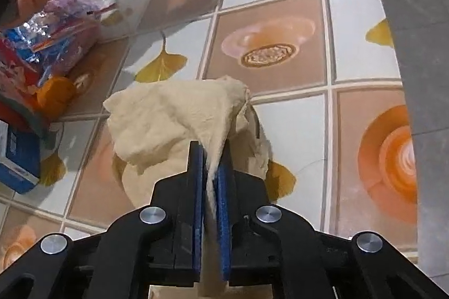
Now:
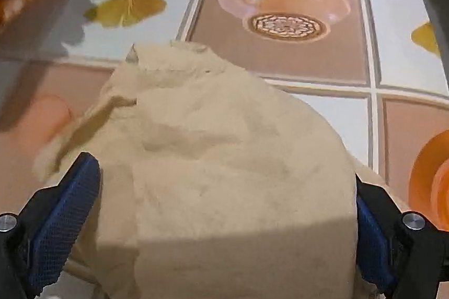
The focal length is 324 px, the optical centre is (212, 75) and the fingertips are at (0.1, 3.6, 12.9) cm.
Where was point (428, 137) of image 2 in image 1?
[376, 115]
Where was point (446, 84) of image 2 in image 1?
[397, 68]
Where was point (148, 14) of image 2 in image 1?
[175, 70]
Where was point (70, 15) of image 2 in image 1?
[124, 81]
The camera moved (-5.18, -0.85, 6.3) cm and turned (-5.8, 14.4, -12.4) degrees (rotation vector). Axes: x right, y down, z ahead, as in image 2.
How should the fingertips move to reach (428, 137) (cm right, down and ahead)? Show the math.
Match in image 1: (376, 115)
Lens distortion: too large to triangulate
Depth by eye ≈ 11.7 cm
Right of the camera ≈ 9.5 cm
Down from the camera ≈ 2.7 cm
Offset = (right, down, depth) − fingertips = (9.5, 2.7, 11.7) − (0.1, 3.6, 12.9) = (9.4, -0.9, -1.2) cm
Between the fingers? no
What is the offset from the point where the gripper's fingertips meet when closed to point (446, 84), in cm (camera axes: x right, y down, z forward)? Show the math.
Match in image 1: (397, 68)
Lens distortion: too large to triangulate
Depth by eye ≈ 13.2 cm
Right of the camera ≈ 11.8 cm
Down from the camera ≈ 0.5 cm
Offset = (right, down, depth) − fingertips = (11.8, 0.5, 13.2) − (0.1, 3.6, 12.9) = (11.7, -3.1, 0.3) cm
Between the fingers? no
